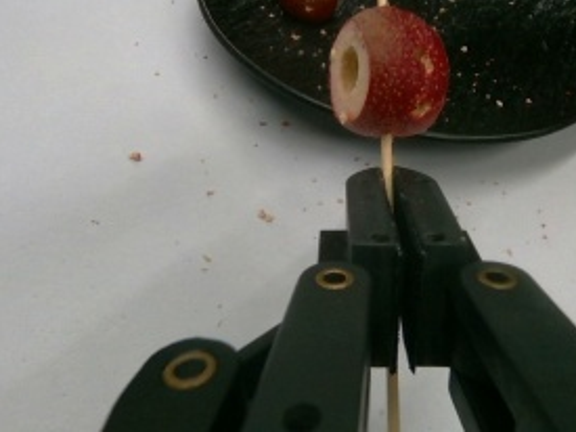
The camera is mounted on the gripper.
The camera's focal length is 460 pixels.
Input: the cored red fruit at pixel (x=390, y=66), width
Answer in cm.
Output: 2.4 centimeters
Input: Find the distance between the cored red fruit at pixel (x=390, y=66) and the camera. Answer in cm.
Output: 8.2 centimeters
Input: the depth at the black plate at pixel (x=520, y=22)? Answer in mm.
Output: 244 millimeters
